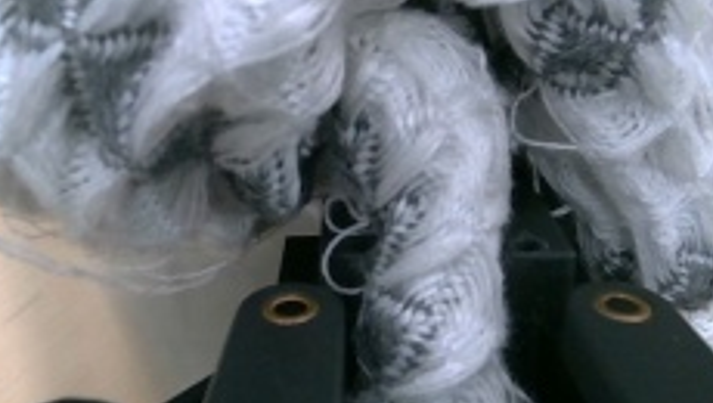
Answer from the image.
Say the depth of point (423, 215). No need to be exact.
7 centimeters
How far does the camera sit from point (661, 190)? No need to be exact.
8 centimeters
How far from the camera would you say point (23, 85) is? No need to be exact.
6 centimeters
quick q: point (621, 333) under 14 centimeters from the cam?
yes
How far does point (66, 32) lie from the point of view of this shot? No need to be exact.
6 centimeters
